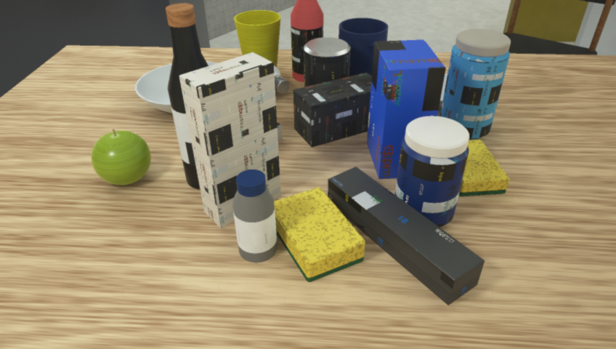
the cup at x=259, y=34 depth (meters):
0.844
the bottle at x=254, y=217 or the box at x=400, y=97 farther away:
box
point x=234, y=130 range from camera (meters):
0.511
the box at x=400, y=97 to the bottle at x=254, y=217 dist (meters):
0.233
